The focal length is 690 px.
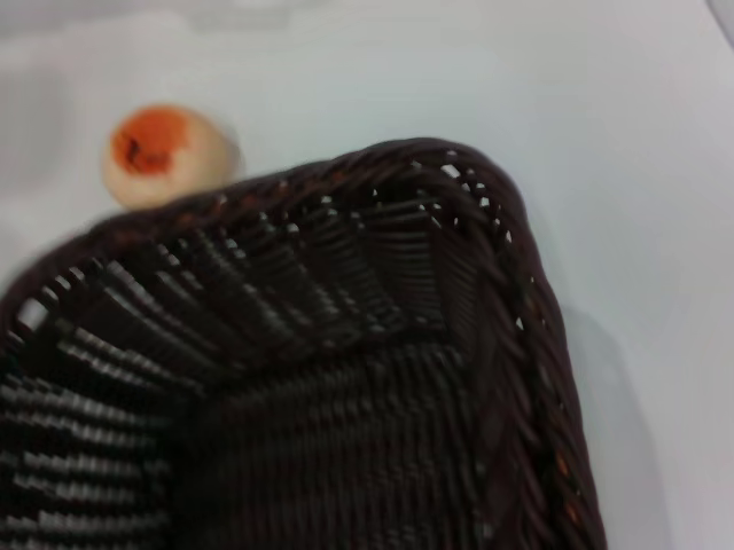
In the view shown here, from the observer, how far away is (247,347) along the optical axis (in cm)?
35.9

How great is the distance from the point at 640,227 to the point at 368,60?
0.186m

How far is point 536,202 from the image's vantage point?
1.213 ft

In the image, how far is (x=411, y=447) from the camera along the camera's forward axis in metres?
0.333

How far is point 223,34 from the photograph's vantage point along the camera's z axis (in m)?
0.440

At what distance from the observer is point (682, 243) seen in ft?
1.161

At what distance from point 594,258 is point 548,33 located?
149 mm

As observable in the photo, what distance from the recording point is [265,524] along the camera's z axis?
12.81 inches

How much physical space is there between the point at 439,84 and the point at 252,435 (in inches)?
8.83

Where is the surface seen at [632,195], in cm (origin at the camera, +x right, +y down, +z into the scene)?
(13.5, -4.3, 36.7)

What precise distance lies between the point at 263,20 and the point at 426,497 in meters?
0.305

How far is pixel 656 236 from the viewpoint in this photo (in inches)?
14.04

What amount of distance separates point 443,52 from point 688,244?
0.178m

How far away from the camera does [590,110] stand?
1.281ft

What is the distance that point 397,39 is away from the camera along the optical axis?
0.424 metres

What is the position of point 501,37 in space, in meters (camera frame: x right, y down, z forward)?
(0.076, -0.143, 0.418)

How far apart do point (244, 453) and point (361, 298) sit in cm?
9.5

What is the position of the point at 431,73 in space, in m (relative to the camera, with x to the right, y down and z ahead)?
(0.034, -0.120, 0.411)
